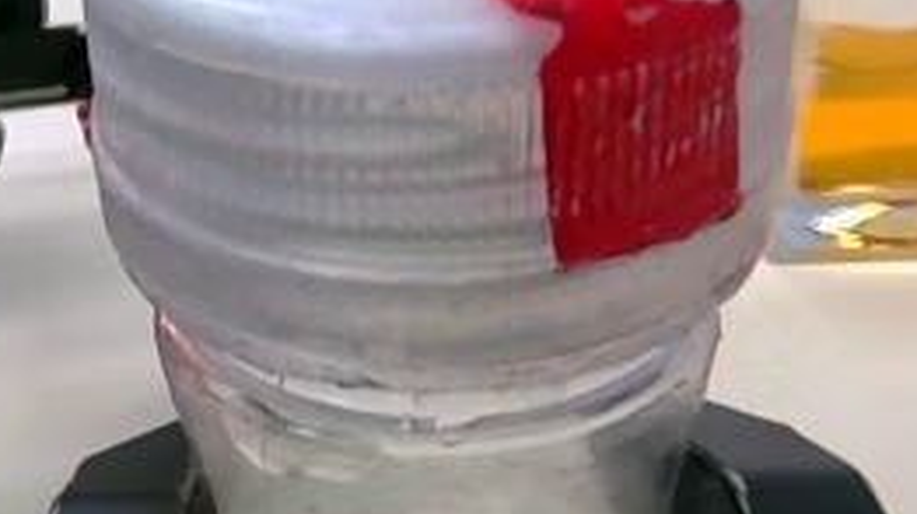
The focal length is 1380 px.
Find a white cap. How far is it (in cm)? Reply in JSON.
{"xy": [313, 92], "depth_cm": 6.1}
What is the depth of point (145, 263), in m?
0.072
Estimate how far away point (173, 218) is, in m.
0.068
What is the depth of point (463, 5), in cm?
6.1
